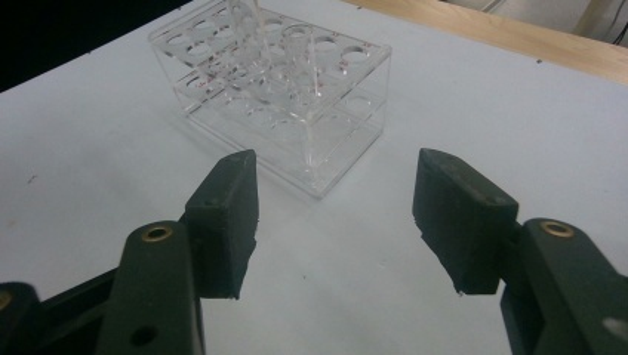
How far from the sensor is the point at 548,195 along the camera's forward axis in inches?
8.13

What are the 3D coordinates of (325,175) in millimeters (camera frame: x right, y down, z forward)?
(8, -1, 223)

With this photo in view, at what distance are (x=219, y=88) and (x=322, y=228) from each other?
11.7 cm

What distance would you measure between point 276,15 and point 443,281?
213 mm

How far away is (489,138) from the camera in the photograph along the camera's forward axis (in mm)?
240

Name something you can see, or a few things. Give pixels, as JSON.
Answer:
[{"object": "clear rack", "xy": [325, 148]}]

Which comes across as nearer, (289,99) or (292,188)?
(289,99)

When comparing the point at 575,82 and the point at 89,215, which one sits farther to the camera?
the point at 575,82

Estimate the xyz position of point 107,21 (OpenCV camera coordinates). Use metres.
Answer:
(-0.298, -0.226, 0.462)

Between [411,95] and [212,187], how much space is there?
23.6 centimetres

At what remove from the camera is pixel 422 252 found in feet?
0.626

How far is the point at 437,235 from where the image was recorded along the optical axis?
90mm

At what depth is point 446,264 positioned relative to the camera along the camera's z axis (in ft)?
0.282

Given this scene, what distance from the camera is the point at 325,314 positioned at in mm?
174

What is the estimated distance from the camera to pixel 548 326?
5.5 centimetres

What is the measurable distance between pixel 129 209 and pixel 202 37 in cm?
13.3

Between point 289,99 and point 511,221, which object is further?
point 289,99

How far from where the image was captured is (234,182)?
8.3cm
